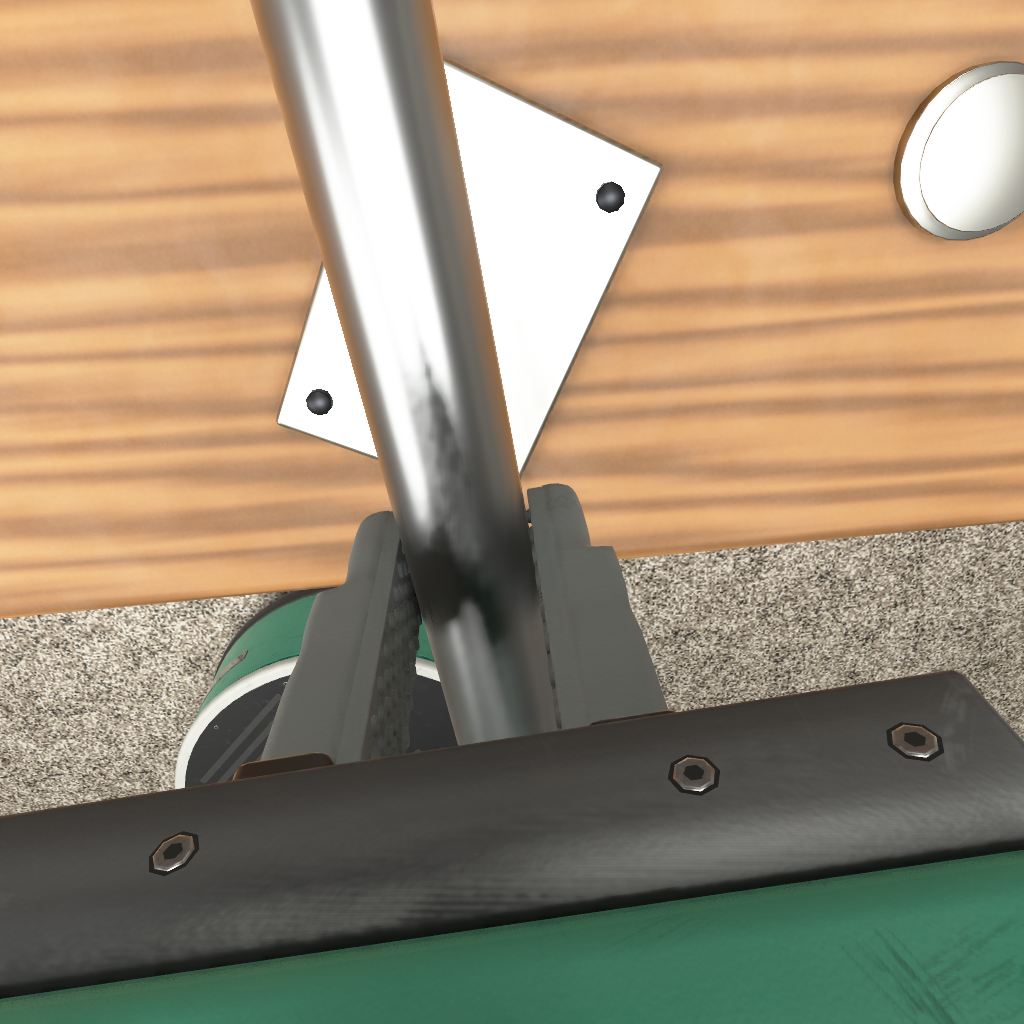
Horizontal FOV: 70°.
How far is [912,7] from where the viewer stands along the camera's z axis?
28.7cm

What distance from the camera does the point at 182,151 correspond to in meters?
0.298

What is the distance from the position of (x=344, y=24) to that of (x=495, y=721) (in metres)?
0.126

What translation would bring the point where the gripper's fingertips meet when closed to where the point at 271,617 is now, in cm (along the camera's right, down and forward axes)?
(-37.5, 16.3, 100.6)

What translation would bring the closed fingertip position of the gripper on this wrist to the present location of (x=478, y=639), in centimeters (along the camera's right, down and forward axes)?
(0.2, 2.0, -1.8)

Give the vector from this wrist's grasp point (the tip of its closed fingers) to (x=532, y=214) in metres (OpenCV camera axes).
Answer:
(0.017, -0.130, 0.143)

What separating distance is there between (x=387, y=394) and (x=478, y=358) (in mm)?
17

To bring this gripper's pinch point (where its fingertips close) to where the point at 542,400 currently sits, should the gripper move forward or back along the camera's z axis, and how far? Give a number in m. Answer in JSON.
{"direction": "forward", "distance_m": 0.181}

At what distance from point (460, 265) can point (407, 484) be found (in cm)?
3.9

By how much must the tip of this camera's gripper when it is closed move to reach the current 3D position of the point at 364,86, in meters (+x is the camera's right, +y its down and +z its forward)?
(-0.012, -0.064, -0.063)

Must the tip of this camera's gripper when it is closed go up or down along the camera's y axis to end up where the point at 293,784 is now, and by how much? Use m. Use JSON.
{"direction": "down", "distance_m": 0.023}

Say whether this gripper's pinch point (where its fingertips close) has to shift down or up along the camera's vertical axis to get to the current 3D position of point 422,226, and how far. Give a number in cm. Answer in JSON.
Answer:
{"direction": "up", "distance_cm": 4.9}

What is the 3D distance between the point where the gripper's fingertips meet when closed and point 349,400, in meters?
0.197

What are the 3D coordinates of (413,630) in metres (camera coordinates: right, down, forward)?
(-0.019, 0.023, 0.143)

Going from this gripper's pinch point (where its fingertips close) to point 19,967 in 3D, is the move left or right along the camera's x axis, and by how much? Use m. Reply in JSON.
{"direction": "left", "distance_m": 0.034}

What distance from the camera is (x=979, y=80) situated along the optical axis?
0.962 feet

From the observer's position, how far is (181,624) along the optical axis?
1.301 meters

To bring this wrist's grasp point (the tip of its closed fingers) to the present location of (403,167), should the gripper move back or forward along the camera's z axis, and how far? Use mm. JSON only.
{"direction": "back", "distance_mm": 57}

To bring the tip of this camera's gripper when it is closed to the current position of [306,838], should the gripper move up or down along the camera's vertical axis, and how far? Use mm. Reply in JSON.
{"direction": "down", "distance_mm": 26}

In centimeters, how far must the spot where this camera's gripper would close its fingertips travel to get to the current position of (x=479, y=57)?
22.1
